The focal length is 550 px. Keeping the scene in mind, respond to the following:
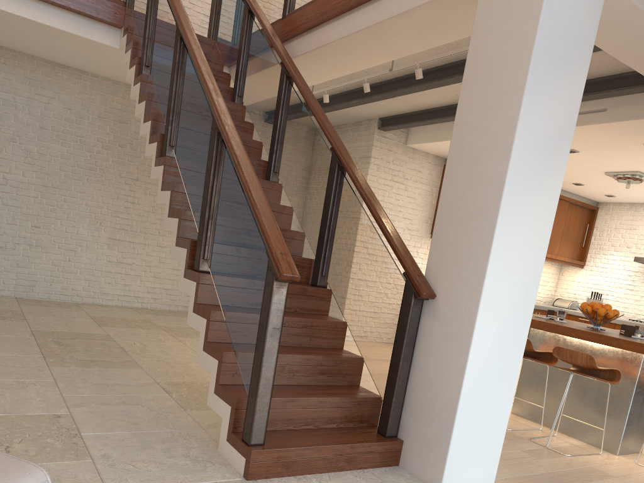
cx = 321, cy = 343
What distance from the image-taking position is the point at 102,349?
4911 millimetres

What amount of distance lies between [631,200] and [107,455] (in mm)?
9075

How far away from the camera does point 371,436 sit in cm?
323

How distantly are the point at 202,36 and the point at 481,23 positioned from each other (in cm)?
400

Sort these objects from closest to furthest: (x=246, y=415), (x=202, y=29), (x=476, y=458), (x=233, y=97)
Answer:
(x=246, y=415), (x=476, y=458), (x=233, y=97), (x=202, y=29)

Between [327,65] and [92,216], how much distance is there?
3777 mm

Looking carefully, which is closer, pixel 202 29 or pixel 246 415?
pixel 246 415

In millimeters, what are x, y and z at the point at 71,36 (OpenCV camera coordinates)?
(-2494, -3060, 5456)

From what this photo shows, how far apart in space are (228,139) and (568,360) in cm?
287

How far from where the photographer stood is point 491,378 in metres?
3.01

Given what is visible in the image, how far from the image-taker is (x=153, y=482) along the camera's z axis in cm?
254

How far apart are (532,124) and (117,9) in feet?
15.3

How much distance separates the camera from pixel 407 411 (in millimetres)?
3233

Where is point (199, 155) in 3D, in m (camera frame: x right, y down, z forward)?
(-0.82, -1.26, 3.65)

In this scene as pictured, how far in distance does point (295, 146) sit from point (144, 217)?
3.80m

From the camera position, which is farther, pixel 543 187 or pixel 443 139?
pixel 443 139

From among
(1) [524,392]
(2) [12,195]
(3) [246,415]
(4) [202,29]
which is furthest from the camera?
(4) [202,29]

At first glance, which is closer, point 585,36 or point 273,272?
point 273,272

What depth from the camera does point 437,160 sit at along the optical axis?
26.1 feet

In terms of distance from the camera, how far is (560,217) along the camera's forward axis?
908 cm

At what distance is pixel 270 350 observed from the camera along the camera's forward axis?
106 inches

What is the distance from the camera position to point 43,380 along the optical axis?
3774 mm

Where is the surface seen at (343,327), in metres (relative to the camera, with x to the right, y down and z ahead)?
(0.14, -0.11, 3.76)
